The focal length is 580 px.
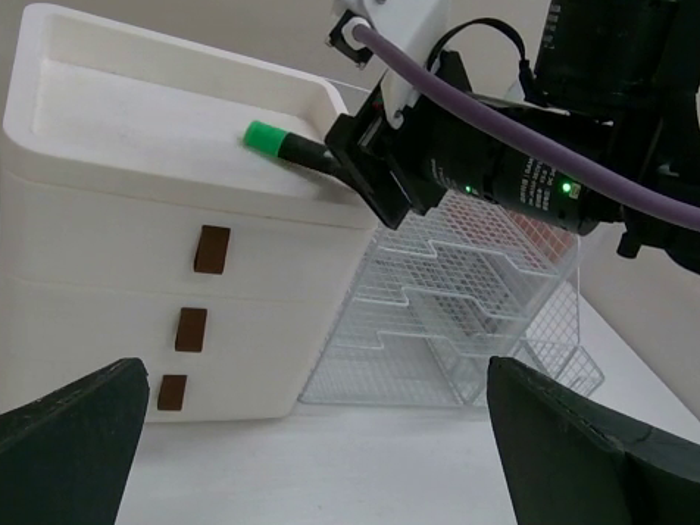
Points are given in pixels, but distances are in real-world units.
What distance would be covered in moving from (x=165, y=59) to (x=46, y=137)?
0.160 m

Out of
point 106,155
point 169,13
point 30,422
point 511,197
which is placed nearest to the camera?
point 30,422

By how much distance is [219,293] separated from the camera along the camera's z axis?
44.0 centimetres

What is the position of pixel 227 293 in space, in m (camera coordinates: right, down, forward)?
(-0.095, 0.024, 0.443)

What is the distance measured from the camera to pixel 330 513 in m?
0.503

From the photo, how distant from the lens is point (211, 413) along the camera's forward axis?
525mm

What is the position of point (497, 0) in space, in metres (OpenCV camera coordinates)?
(0.186, -0.328, 0.752)

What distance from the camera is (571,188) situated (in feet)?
0.950

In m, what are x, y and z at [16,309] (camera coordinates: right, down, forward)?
(-0.236, 0.033, 0.397)

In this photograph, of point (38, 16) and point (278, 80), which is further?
point (278, 80)

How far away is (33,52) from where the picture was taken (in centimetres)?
41.8

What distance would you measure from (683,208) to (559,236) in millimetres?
463

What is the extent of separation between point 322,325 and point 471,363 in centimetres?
31.2

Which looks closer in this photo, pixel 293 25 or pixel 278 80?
pixel 278 80

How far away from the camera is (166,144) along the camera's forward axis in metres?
0.424

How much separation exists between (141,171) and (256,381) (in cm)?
23.4

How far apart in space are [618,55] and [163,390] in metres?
0.404

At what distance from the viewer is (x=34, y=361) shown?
0.425 m

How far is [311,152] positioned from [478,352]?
0.390 meters

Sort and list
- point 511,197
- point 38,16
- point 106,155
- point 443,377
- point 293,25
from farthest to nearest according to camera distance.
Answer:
point 443,377
point 293,25
point 38,16
point 106,155
point 511,197

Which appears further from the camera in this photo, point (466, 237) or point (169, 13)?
point (466, 237)

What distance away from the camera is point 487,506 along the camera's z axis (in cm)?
58.1

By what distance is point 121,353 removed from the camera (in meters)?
0.445
